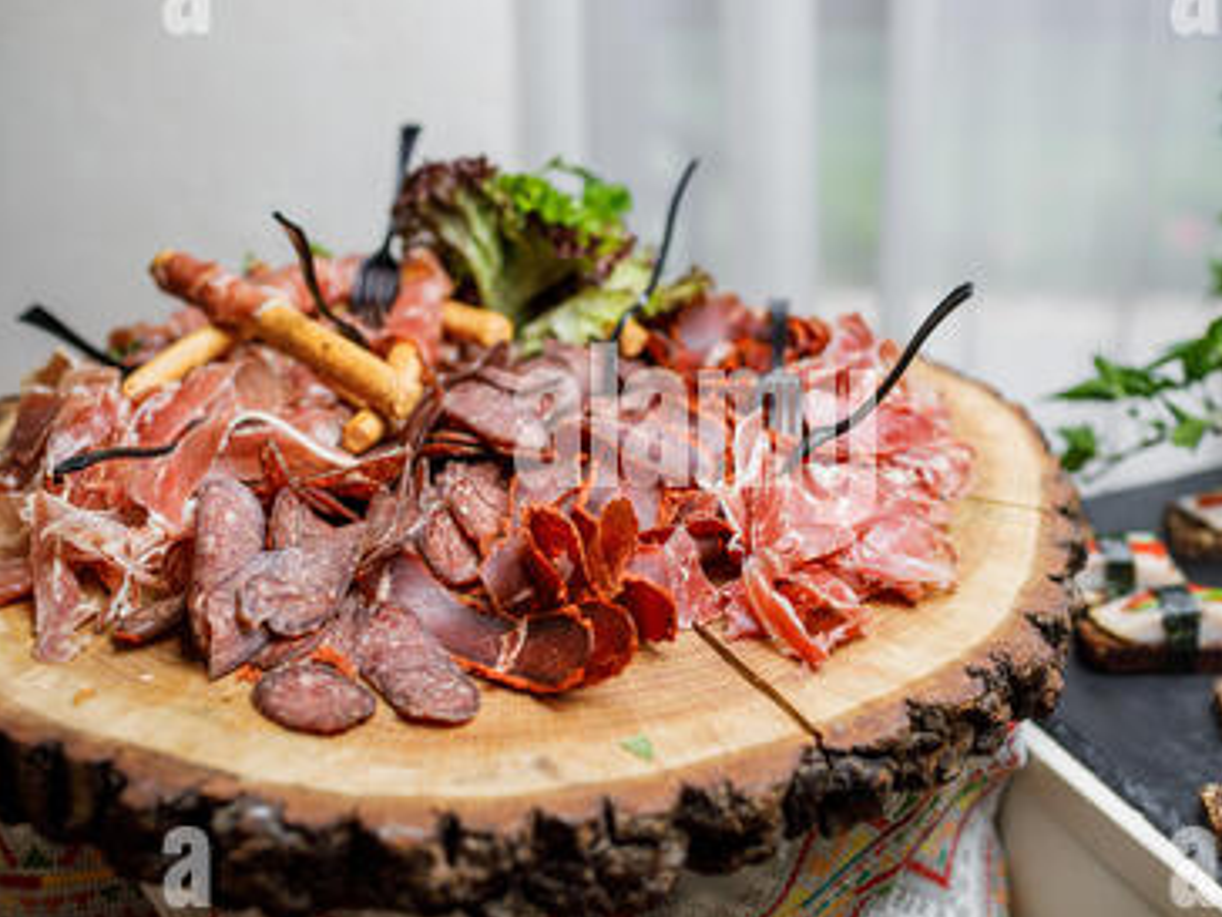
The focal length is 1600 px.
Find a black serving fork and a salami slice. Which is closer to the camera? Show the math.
Black serving fork: at (384, 260), depth: about 76.6 cm
Salami slice: at (223, 572), depth: about 58.6 cm
Compare the depths: 58.6 < 76.6
Answer: salami slice
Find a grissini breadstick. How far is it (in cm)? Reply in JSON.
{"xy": [287, 330], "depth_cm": 69.1}
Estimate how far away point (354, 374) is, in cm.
68.0
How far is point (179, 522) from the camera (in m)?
0.61
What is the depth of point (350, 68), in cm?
95.0
